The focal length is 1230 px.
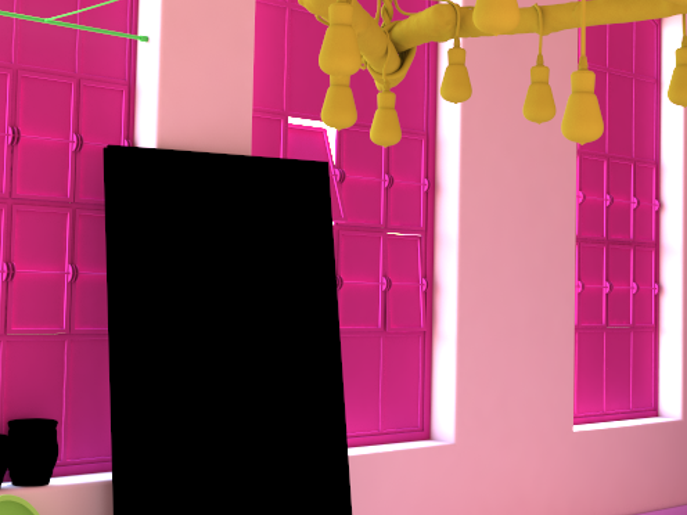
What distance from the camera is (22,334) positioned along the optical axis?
5488 mm

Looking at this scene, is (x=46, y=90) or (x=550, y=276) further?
(x=550, y=276)

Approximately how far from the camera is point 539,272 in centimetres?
753

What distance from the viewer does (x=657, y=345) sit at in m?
8.71

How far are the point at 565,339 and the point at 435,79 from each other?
1.85 meters

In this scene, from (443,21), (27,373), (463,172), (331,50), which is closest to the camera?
(331,50)

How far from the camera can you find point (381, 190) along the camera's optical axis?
694 cm

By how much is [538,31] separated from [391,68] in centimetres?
55

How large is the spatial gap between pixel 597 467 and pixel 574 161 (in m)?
1.98

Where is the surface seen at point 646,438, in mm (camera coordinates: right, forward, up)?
(2045, 8266, -1219)

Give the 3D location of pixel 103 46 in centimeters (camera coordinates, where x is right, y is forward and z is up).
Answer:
(-112, 576, 99)

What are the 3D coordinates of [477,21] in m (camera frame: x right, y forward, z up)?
(0.28, 2.59, 0.50)

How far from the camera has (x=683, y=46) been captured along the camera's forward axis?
142 inches

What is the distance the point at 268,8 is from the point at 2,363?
2292 mm

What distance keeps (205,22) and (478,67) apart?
194 centimetres

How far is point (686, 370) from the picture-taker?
8601 millimetres

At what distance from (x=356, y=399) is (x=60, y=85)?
2.40 meters

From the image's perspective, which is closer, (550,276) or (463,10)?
(463,10)

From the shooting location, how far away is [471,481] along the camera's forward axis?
23.3ft

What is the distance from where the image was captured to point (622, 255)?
8.46 metres

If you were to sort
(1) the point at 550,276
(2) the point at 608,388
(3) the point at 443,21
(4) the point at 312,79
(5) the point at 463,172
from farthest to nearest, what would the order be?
1. (2) the point at 608,388
2. (1) the point at 550,276
3. (5) the point at 463,172
4. (4) the point at 312,79
5. (3) the point at 443,21

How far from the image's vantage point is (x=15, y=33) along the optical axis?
215 inches
